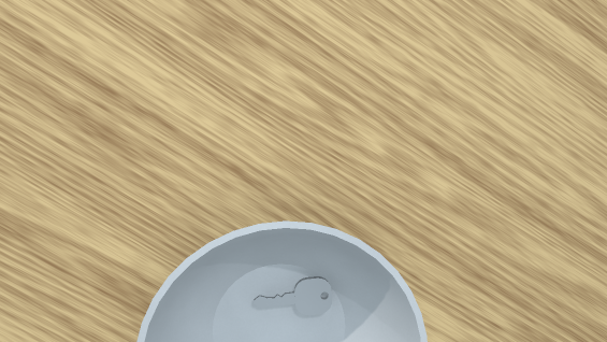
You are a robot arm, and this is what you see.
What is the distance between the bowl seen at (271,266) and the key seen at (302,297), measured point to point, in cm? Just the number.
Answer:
2.2
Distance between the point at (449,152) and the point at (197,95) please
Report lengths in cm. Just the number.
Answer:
13.4
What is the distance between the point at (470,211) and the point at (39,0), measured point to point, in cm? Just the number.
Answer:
23.9
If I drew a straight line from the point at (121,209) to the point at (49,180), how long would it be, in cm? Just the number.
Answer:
3.7
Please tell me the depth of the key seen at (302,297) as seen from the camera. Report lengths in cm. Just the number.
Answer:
24.7
